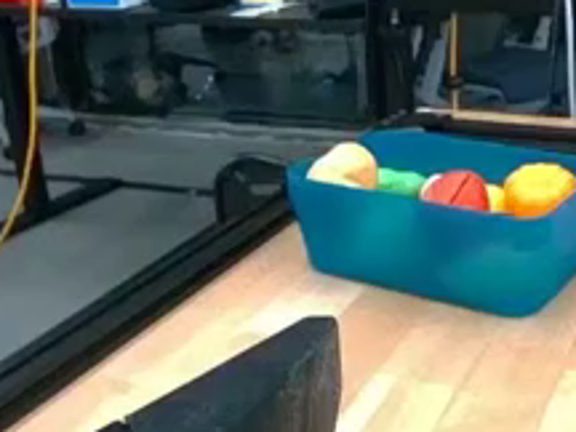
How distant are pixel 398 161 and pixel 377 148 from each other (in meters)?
0.019

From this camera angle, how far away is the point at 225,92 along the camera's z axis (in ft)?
13.041

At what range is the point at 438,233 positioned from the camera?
19.89 inches

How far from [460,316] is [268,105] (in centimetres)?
345.3

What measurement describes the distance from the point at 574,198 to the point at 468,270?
0.249 ft

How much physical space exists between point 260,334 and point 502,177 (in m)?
0.207

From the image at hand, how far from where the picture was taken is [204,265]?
58.5 cm

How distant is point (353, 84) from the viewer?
370.5cm

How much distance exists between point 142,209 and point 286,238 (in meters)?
2.411

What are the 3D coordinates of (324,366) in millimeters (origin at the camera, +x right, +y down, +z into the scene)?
(4, 17, 98)

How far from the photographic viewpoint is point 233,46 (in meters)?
3.898

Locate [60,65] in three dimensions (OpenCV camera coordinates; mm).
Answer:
(-958, -663, 4123)

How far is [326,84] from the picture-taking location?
376.4 cm

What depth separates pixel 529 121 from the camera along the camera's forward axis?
0.846 metres

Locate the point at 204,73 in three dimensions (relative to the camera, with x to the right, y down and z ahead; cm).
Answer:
(-34.2, -62.8, 398.7)

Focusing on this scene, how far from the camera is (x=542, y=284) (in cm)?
48.8

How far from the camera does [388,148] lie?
2.098 feet
